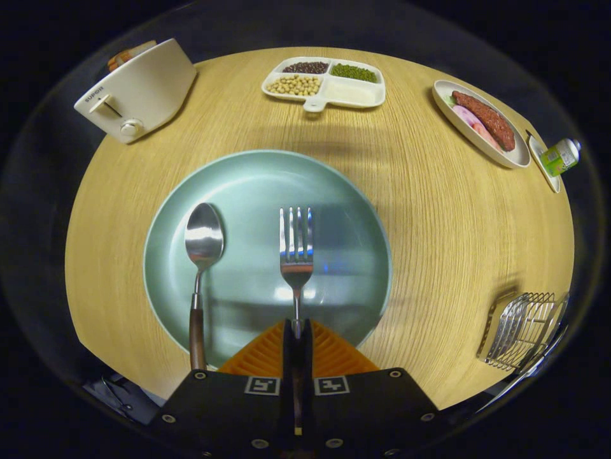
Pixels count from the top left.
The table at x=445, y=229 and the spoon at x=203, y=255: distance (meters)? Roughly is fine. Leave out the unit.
0.24
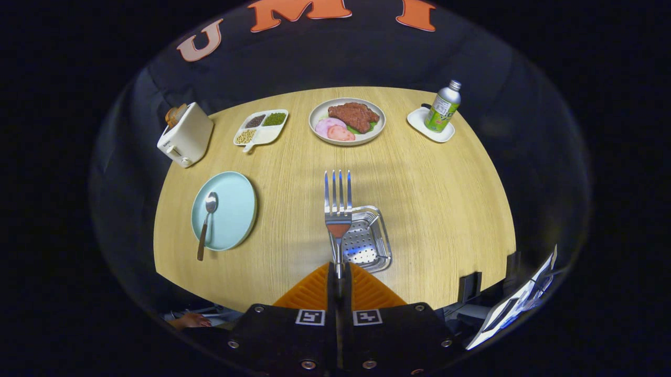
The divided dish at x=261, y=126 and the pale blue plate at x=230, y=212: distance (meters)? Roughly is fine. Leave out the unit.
0.31
